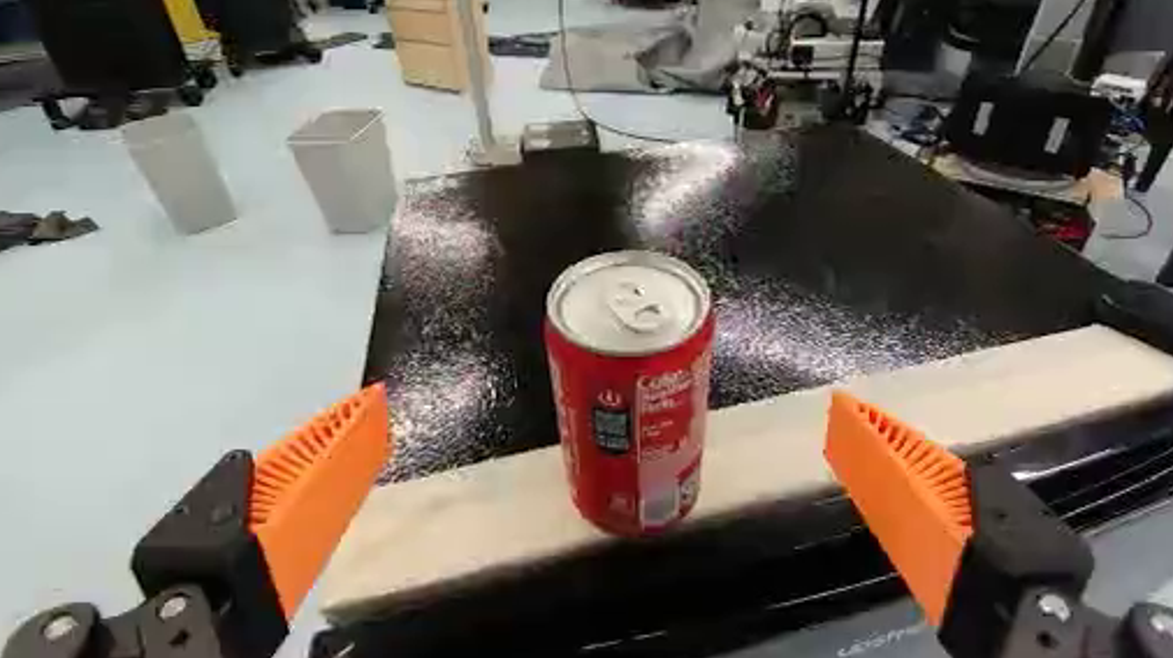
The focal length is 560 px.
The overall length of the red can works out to 11.2 cm.
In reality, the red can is 5.1 cm wide.
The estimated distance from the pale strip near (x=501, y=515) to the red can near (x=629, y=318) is 12.6 cm.
